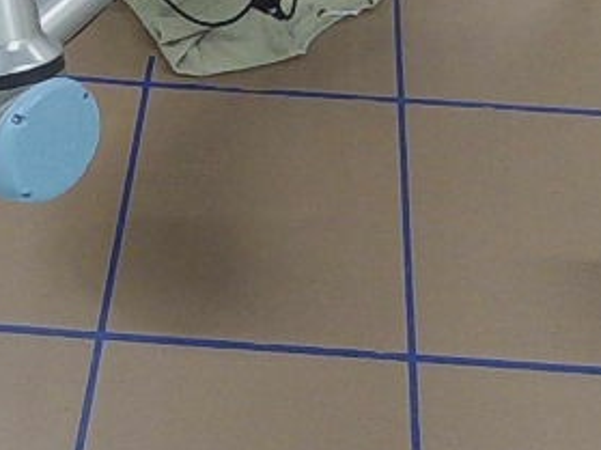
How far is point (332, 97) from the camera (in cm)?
123.6
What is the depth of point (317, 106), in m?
1.230
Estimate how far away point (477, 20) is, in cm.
133.1
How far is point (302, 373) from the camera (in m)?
0.994
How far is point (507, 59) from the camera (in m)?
1.287
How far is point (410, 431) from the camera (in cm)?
95.5
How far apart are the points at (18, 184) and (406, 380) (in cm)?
56.2
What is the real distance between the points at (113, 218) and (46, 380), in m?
0.232
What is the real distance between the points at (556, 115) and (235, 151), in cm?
49.8
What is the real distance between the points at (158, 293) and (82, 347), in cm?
11.6
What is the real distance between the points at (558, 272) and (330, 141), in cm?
36.3
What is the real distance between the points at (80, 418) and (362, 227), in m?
0.444
